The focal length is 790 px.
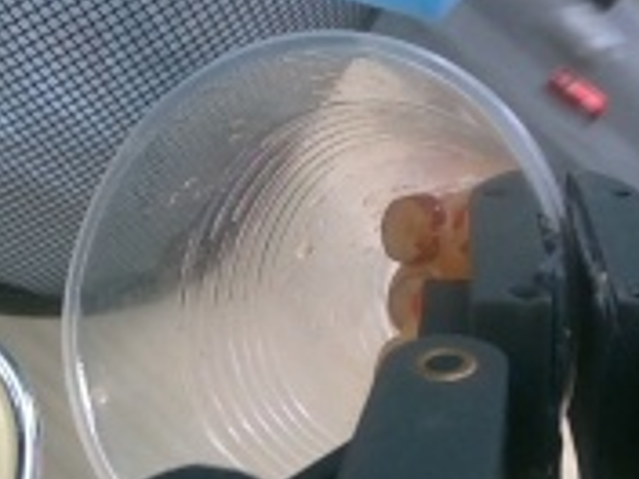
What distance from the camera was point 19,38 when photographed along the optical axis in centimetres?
22.3

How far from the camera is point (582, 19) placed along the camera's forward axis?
1915mm

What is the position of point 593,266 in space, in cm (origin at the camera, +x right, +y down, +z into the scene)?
(2.9, 0.3, 8.0)

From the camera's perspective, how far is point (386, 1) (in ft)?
0.579

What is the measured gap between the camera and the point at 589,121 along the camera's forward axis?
1650 mm

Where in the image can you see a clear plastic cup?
(255, 273)

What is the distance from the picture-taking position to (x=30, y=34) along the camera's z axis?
0.221 metres

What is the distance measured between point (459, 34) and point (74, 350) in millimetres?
1616

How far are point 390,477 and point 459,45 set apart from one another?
166.4 cm

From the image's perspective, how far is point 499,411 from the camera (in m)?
0.064

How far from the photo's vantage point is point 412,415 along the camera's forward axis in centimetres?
6.4

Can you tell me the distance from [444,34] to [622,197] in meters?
1.626

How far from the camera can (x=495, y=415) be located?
63mm

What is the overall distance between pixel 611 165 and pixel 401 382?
5.377ft

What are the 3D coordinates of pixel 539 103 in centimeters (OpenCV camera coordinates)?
(46.7, -28.9, 161.9)

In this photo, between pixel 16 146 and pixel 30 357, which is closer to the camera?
pixel 16 146

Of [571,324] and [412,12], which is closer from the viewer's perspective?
[571,324]
